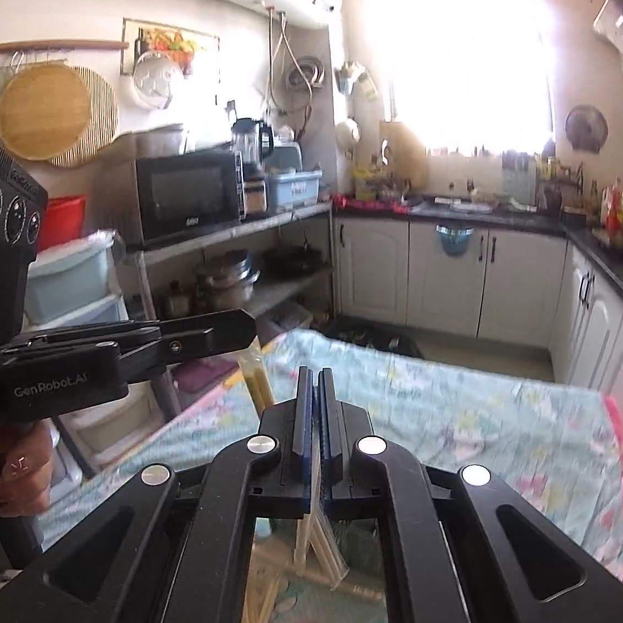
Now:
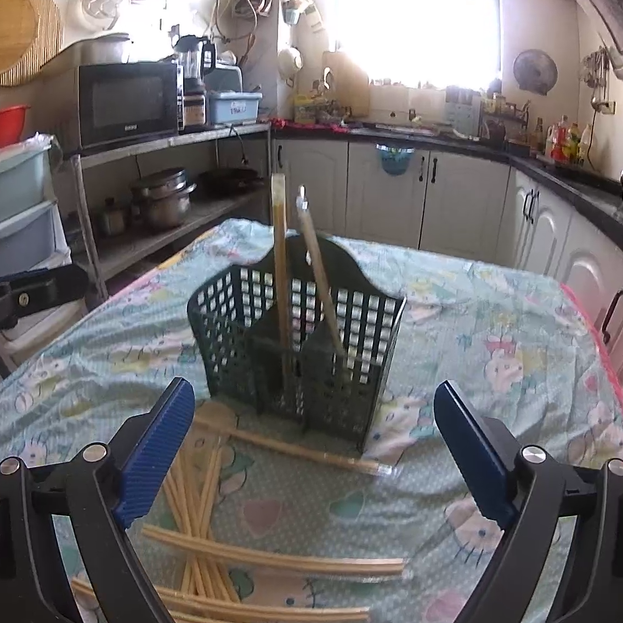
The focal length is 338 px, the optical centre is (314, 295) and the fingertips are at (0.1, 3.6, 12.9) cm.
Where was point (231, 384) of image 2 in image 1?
[288, 524]
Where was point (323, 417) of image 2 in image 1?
[362, 559]
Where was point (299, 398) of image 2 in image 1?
[344, 542]
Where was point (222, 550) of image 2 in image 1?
out of view
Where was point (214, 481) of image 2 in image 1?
[271, 604]
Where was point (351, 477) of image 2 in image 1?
[377, 608]
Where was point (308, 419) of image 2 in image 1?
[350, 560]
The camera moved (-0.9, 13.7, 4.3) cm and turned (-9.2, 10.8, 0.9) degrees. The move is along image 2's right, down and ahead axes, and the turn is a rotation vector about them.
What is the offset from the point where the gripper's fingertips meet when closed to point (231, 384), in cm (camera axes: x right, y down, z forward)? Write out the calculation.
In image 1: (288, 524)
Lens distortion: too large to triangulate
Estimated depth ≈ 32.0 cm
Right of the camera ≈ -8.3 cm
Down from the camera ≈ 8.9 cm
Offset = (right, down, depth) − fingertips = (-8.3, 8.9, 32.0) − (0.1, 3.6, 12.9) = (-8.4, 5.3, 19.1) cm
Is that point where the fingertips would close? no
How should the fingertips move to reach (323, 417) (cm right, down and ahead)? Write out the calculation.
In image 1: (362, 559)
Lens distortion: too large to triangulate
Estimated depth ≈ 28.7 cm
Right of the camera ≈ 0.8 cm
Down from the camera ≈ 10.9 cm
Offset = (right, down, depth) − fingertips = (0.8, 10.9, 28.7) − (0.1, 3.6, 12.9) = (0.7, 7.3, 15.8) cm
Is that point where the fingertips would close? no
